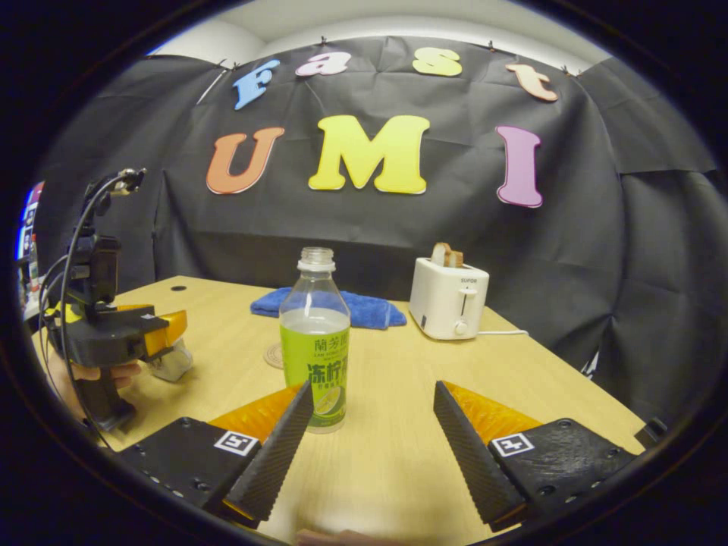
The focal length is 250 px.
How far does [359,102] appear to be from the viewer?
66.0 cm

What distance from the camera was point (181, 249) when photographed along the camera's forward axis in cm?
83.4

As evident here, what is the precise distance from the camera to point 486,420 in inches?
3.32

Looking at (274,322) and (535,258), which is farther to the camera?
(535,258)

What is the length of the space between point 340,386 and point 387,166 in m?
0.671

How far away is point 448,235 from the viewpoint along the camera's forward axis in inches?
25.38

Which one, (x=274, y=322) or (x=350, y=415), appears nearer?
(x=350, y=415)

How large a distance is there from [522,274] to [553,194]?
30.2cm

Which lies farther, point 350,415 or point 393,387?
point 393,387

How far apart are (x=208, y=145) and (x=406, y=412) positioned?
4.067ft

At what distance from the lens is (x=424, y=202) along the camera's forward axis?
65.0 cm

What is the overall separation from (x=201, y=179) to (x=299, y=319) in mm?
1004

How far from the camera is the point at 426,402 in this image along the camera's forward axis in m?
0.265

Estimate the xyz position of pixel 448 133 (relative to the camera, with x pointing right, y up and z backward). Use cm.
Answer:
(25.3, 49.4, -60.8)

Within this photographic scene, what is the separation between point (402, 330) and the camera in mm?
518

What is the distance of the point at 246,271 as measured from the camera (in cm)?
77.8

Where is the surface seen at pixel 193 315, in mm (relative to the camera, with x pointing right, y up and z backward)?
(-411, -112, -471)

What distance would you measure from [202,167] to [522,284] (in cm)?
129.8

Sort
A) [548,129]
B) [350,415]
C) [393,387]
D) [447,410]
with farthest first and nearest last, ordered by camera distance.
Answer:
[548,129] > [393,387] > [350,415] > [447,410]

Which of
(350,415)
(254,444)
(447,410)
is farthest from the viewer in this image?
(350,415)

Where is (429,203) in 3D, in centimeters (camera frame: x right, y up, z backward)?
(18.3, 22.3, -64.5)

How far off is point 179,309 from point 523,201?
98.4cm

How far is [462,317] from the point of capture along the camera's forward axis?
445mm
